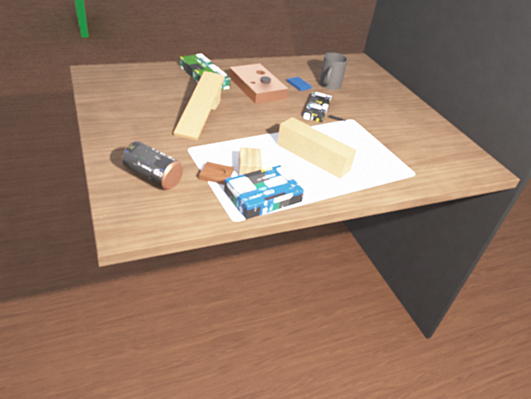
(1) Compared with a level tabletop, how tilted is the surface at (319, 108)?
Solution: 0 deg.
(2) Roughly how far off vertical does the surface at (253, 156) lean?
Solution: 90 deg.
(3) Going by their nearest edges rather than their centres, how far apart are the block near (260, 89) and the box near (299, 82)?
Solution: 6.1 cm.
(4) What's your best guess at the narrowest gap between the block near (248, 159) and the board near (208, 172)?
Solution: 1.2 cm.
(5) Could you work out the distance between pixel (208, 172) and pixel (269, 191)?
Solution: 15.5 cm.
